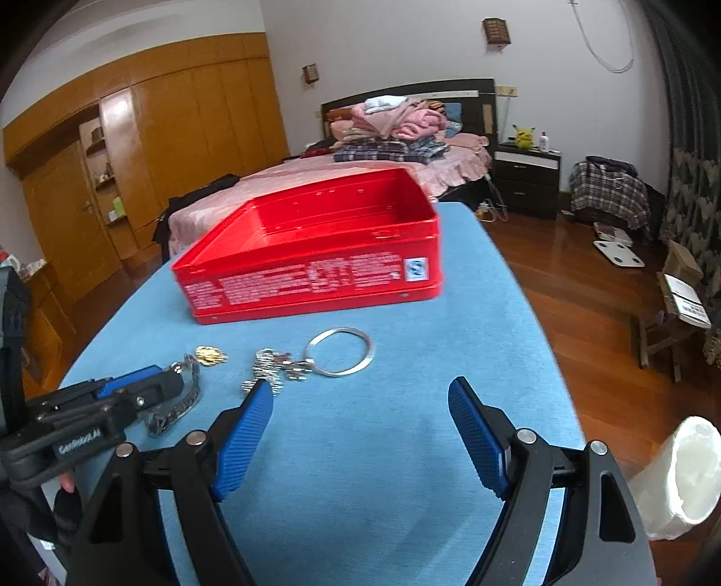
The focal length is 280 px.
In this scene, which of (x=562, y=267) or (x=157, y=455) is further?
(x=562, y=267)

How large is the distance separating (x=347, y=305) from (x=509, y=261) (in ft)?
4.07

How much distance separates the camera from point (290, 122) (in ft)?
10.02

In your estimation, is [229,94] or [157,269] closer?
[157,269]

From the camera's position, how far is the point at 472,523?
8.9cm

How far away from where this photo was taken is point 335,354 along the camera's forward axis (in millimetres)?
194

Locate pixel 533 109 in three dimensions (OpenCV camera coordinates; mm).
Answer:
(1321, -1513, 1395)

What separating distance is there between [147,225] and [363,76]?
2.79 meters

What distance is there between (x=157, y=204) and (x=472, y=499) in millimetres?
3428

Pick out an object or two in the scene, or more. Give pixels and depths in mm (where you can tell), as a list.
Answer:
- wooden floor [586,280]: 985 mm
- bed [361,167]
- chain [275,365]
- white bin [681,478]
- red box [316,262]: 206 mm

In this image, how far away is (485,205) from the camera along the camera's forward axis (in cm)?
166.4

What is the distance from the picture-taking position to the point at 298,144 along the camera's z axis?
3198mm

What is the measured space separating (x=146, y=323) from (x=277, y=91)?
4.01 m

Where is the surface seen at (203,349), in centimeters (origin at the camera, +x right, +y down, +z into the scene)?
(-13.7, 3.7, 21.2)

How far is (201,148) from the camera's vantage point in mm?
2456

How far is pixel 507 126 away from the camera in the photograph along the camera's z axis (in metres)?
1.62

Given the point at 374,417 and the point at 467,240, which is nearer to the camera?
the point at 374,417

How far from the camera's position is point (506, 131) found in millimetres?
1658
